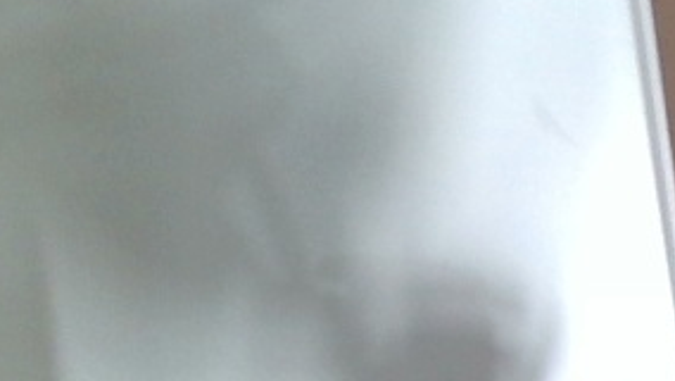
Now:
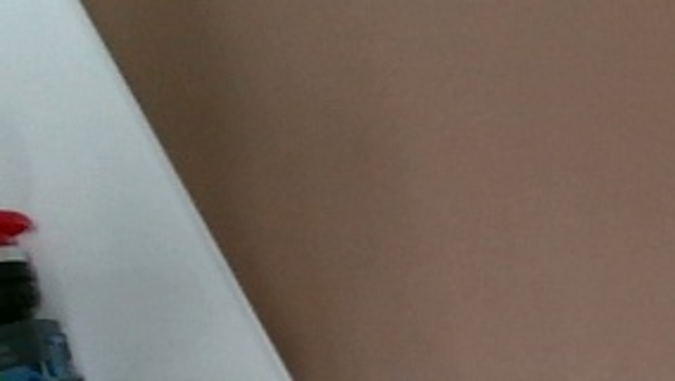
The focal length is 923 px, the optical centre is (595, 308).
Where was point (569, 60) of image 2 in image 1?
out of view
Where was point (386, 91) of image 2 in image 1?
out of view
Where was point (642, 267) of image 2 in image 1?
out of view
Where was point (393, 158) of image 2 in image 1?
out of view
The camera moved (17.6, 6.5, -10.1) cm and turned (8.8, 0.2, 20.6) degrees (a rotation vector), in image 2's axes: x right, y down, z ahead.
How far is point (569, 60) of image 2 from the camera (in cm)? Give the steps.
Same point in image 1: out of view, so can't triangulate
Depth ≈ 51.8 cm
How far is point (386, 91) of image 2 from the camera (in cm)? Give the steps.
Same point in image 1: out of view, so can't triangulate
Depth ≈ 50.0 cm
